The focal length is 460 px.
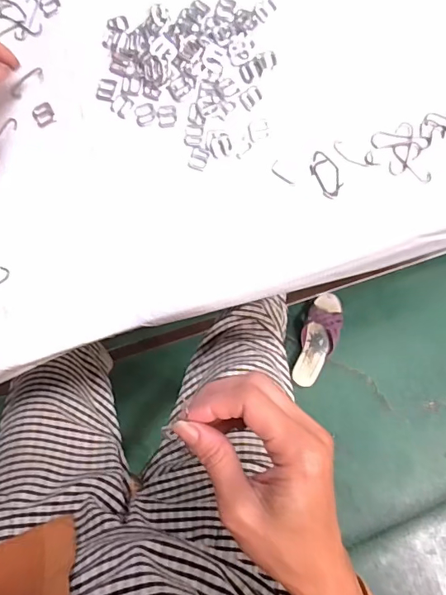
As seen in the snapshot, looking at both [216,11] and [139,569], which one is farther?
[216,11]

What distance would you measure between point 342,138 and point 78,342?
0.867 feet

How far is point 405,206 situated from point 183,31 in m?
0.228

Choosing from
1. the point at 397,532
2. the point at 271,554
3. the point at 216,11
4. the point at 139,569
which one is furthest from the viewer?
the point at 397,532

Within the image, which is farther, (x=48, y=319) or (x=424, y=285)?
(x=424, y=285)

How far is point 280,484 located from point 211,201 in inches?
8.79

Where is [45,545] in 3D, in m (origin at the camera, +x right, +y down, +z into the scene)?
(-0.151, 0.210, 0.395)

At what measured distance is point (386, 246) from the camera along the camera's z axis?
1.198 ft

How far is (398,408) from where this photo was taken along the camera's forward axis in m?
1.113

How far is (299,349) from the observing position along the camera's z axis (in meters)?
1.122

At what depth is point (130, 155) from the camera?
381mm

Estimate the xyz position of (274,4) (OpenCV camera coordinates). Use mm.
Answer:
(42, -240, 381)

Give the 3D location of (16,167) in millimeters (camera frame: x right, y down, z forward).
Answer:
(-172, -108, 388)

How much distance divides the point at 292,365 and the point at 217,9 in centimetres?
86.3

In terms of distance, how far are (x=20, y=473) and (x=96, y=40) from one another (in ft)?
1.332

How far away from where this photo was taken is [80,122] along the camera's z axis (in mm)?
385

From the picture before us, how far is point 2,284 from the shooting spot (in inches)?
14.83

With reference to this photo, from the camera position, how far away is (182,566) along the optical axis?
365mm

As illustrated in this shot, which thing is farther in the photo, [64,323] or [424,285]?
[424,285]

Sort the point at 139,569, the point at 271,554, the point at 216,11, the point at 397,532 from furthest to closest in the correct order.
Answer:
1. the point at 397,532
2. the point at 216,11
3. the point at 139,569
4. the point at 271,554

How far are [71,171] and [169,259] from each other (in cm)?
11.1

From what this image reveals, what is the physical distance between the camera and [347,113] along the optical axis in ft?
1.205

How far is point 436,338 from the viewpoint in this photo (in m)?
1.112
